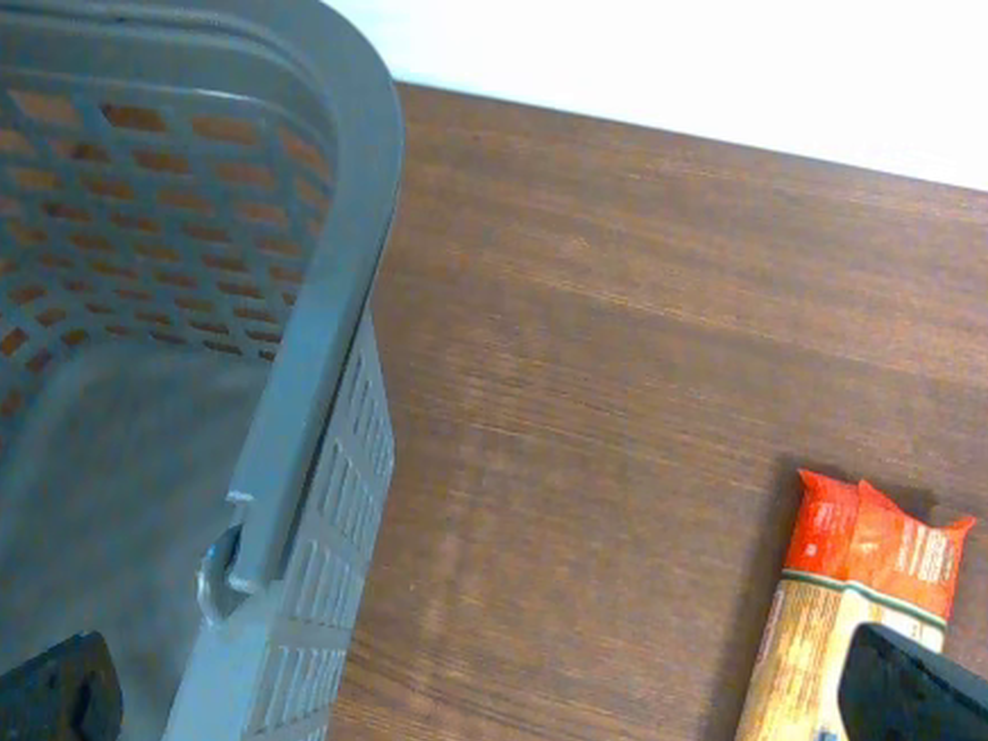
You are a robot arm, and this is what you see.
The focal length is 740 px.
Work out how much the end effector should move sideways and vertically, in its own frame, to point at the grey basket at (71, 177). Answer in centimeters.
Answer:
Move 17.9 cm left and 2.4 cm up.
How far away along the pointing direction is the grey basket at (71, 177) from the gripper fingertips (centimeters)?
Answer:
25.5 cm more.
